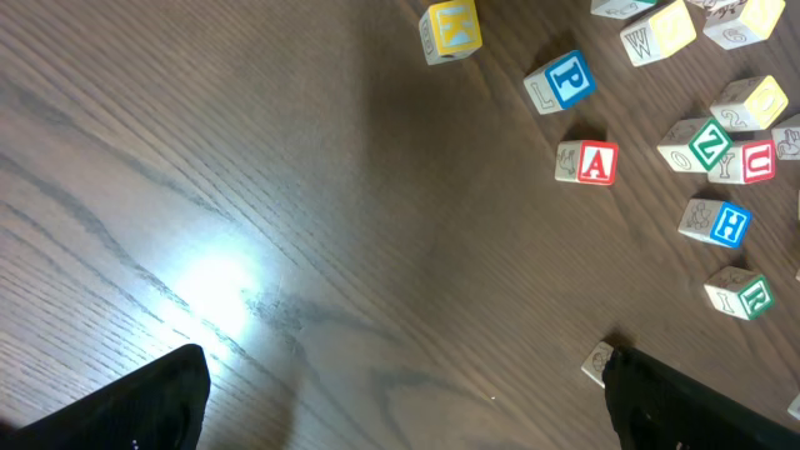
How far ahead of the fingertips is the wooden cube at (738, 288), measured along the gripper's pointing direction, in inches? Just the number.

8.0

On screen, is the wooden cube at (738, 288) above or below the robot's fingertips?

above

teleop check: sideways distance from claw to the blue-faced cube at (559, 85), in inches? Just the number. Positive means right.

4.1

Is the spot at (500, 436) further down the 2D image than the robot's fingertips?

yes

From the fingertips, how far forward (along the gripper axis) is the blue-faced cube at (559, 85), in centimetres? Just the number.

21.4

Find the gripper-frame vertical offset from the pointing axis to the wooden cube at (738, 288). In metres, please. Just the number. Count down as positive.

0.118

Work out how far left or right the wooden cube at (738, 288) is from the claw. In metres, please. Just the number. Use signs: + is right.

0.275

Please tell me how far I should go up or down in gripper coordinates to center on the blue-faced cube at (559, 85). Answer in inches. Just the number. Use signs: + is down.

-1.5

